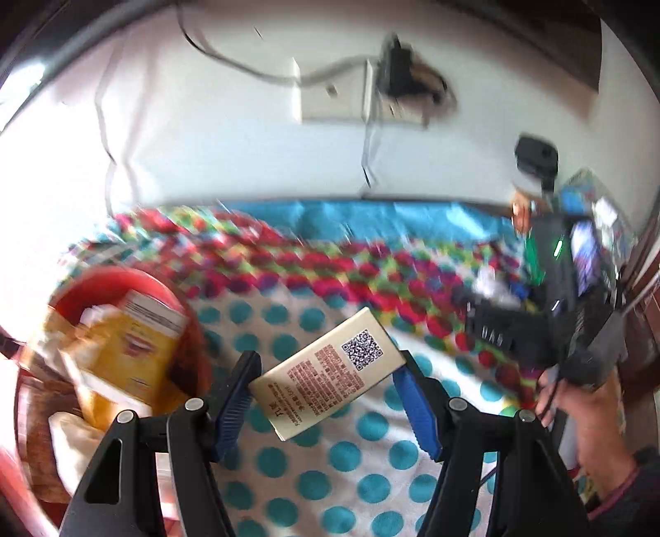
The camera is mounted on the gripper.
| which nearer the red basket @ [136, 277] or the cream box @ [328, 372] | the cream box |
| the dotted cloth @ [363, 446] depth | 159 mm |
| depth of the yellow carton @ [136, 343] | 136 mm |
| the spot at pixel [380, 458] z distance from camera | 152 mm |
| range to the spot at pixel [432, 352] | 208 mm |
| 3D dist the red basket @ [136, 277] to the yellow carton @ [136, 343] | 119 mm |
